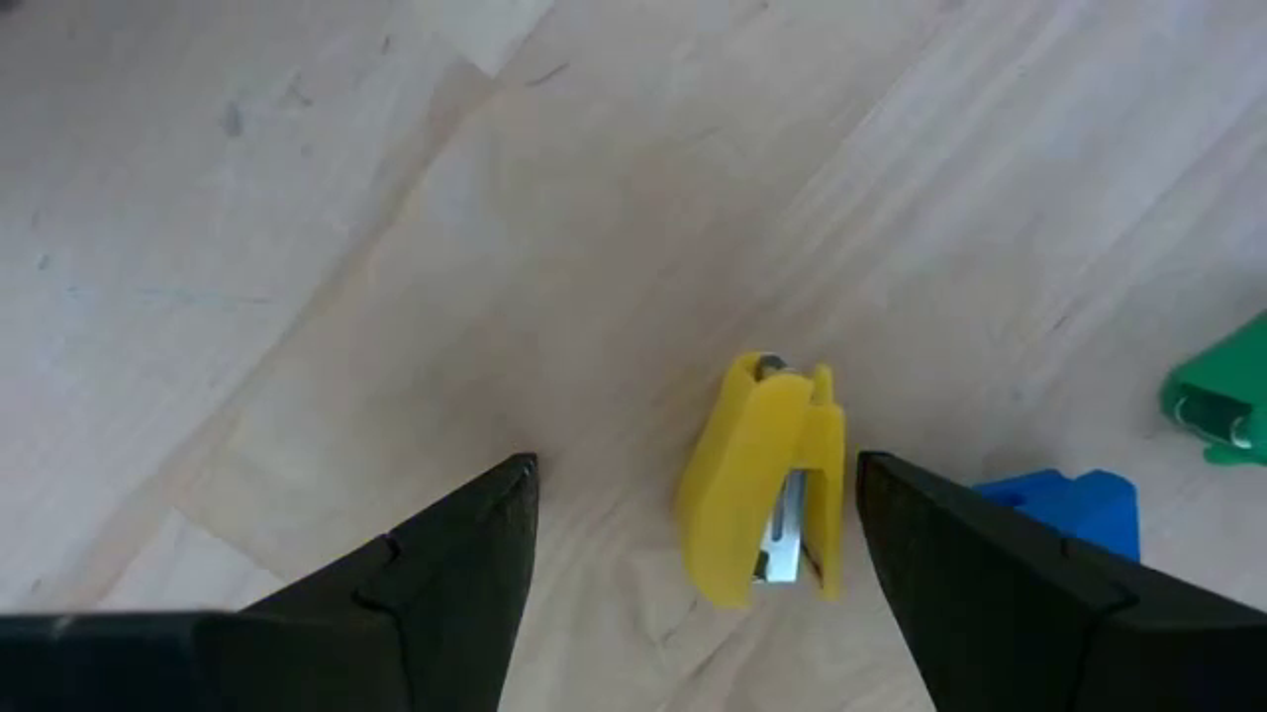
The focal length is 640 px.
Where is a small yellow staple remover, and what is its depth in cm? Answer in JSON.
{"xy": [763, 485], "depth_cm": 9.6}
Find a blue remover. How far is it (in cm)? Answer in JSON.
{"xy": [1072, 503], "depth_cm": 10.5}
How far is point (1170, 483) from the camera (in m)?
0.117
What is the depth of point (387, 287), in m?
0.104
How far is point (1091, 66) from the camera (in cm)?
9.9
